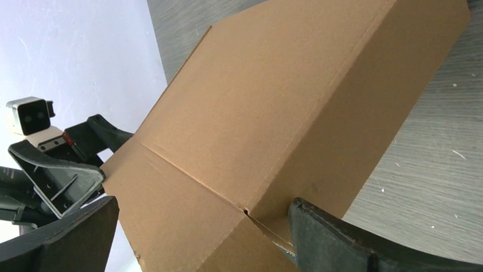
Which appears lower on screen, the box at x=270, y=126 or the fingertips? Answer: The fingertips.
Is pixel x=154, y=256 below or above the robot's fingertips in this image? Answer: Below.
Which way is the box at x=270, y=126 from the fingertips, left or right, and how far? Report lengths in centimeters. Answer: 3.9 centimeters right.
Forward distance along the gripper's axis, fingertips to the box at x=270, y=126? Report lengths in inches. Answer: Around 1.5 inches.
